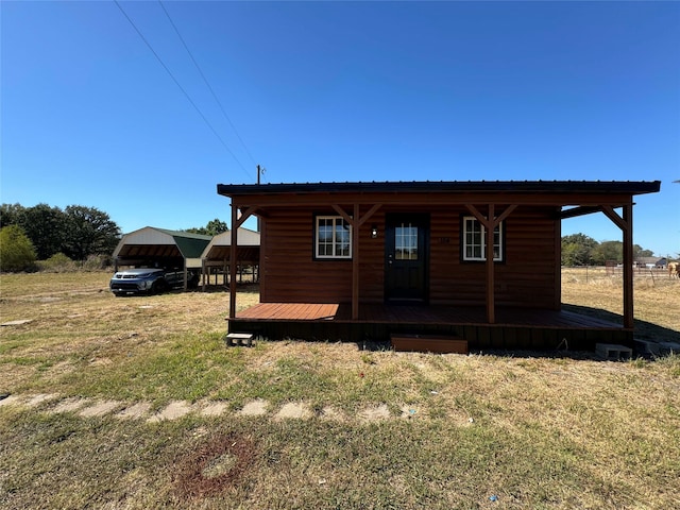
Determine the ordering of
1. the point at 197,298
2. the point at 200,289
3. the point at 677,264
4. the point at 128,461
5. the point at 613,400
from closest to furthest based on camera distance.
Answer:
the point at 128,461
the point at 613,400
the point at 197,298
the point at 200,289
the point at 677,264

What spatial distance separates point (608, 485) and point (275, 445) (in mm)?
2281

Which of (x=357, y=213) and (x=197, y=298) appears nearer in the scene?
(x=357, y=213)

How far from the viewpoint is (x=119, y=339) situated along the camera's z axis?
4945mm

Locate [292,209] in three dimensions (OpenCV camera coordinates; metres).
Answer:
(-1.14, -1.09, 6.60)

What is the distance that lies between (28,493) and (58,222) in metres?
45.3

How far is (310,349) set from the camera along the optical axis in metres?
4.47

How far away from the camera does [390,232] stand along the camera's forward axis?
6477mm

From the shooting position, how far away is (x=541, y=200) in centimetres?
457

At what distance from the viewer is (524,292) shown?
6.29 m

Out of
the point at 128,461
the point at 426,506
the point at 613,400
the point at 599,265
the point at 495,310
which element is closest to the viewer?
the point at 426,506

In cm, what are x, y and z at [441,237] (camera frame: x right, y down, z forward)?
(236, -41, 638)

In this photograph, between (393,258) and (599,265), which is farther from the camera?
(599,265)

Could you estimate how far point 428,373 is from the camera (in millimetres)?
3545

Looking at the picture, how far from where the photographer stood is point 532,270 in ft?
20.6

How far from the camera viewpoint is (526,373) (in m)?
3.61

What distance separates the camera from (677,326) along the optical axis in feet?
19.6

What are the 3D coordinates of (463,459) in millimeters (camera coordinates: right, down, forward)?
(905, 1495, 2004)

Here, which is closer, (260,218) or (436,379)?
(436,379)

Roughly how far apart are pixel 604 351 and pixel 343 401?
4.39 m

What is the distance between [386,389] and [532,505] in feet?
5.18

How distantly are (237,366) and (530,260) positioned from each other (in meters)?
6.45

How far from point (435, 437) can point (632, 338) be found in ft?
14.5
